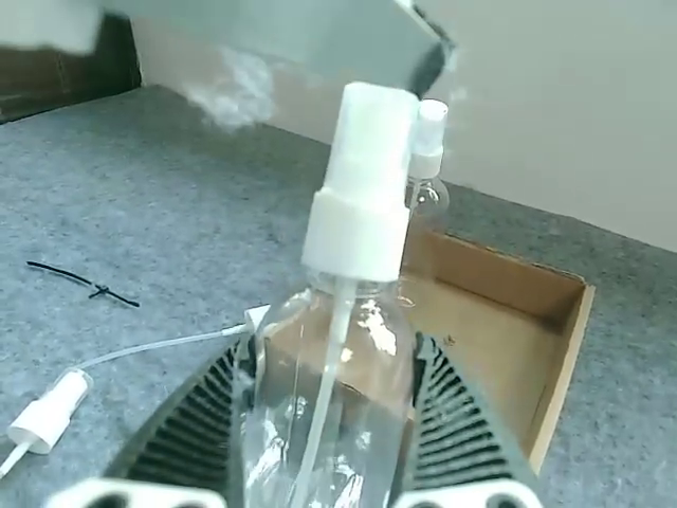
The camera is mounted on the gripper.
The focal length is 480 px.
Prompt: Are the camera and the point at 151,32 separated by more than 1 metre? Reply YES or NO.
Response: NO

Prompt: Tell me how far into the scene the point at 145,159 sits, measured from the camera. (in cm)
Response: ~52.3 centimetres

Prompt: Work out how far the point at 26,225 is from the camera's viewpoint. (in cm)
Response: ~41.0 centimetres

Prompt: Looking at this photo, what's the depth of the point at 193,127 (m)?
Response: ~0.598 metres

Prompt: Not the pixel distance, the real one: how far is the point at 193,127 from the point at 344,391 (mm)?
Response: ~558 millimetres

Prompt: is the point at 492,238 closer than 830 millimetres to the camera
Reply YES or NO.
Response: YES

